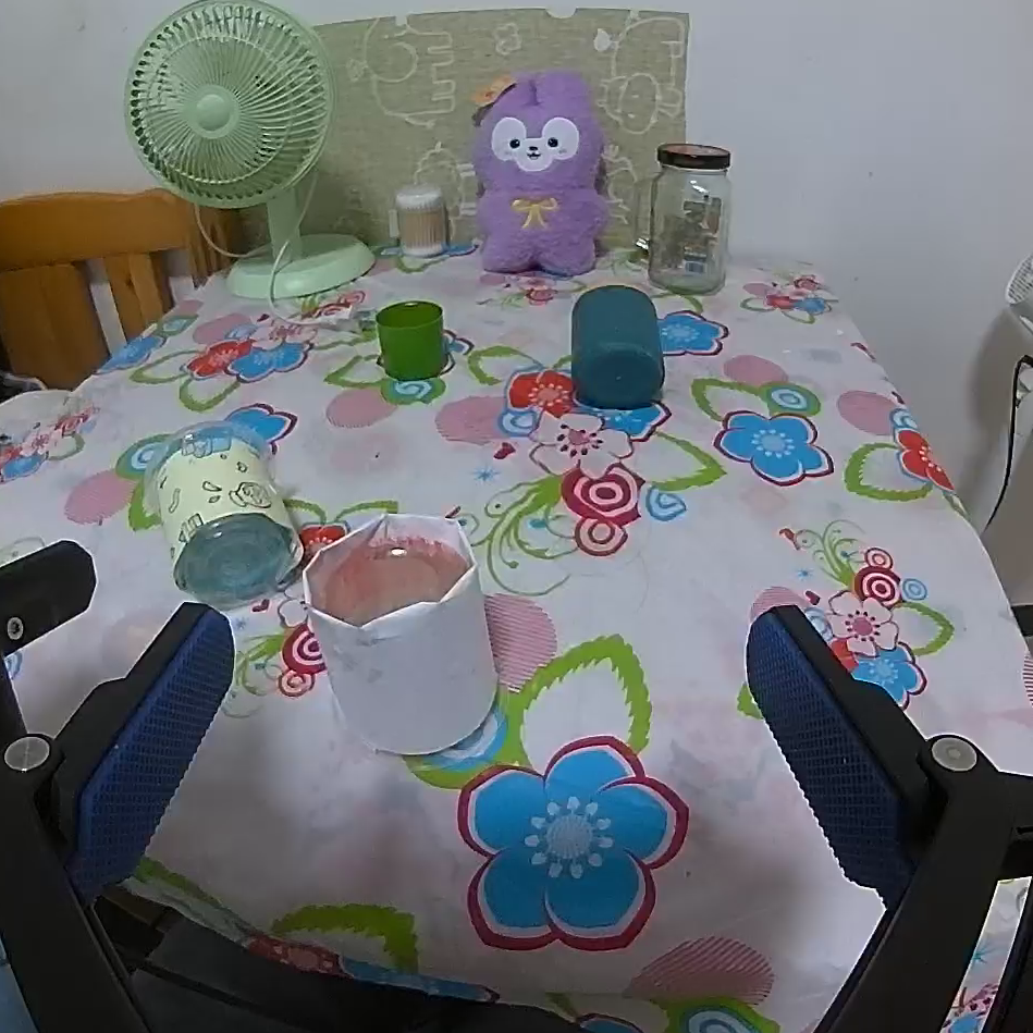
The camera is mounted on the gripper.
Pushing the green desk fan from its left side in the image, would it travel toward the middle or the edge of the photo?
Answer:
the middle
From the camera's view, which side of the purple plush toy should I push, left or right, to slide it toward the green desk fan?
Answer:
right
